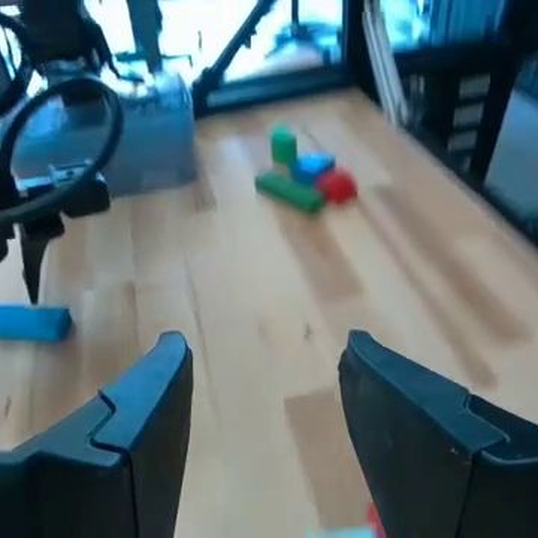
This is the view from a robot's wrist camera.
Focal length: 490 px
(1) If the gripper wants to line up with the red block seen at (x=336, y=186), which way should it move laterally?
Solution: right
(2) left or right: which way must the smooth green cylinder seen at (x=272, y=184) be moved to line up with the gripper?
Solution: left
